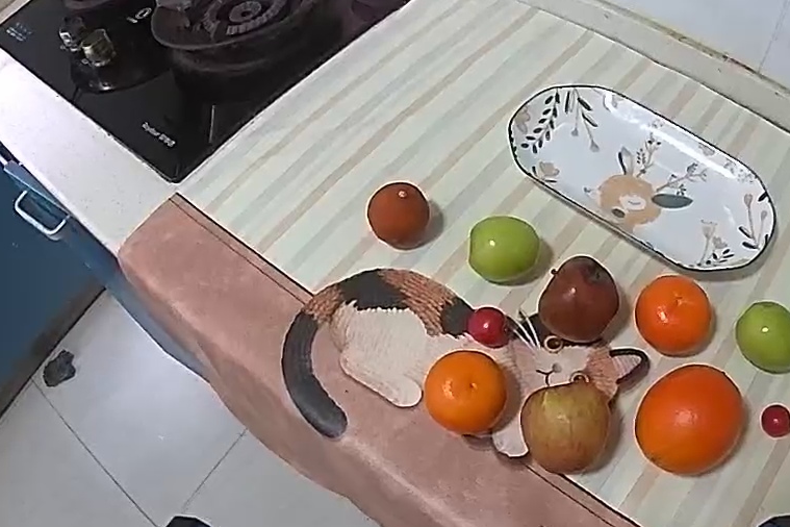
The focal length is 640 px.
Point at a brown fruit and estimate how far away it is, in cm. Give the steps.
Location: (580, 299)
Endpoints: (555, 332), (604, 268)
Apparent span = √((604 - 555)² + (332 - 268)²) = 81 px
Physical span ≈ 6.4 cm
Depth = focal length · physical span / apparent span = 640 · 6.4 / 81 = 50.6 cm
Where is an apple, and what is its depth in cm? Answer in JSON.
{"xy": [770, 336], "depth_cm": 48.6}
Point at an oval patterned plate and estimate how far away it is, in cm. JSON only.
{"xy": [609, 153], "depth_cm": 62.1}
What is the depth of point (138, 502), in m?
1.230
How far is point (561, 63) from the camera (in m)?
0.697
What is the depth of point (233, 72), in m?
0.691
